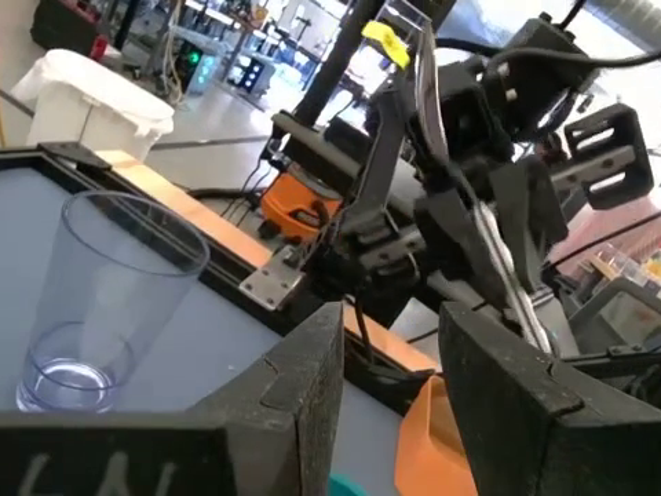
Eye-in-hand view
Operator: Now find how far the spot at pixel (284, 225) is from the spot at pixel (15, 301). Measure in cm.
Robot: 238.8
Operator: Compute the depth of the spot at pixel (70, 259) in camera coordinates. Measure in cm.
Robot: 24.2
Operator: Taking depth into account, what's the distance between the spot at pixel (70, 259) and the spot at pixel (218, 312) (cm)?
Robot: 27.7
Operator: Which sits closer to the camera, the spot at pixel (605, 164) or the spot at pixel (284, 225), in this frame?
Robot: spot at pixel (605, 164)
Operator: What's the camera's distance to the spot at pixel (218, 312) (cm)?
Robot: 51.1
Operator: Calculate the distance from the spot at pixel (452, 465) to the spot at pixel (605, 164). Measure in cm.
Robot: 28.4
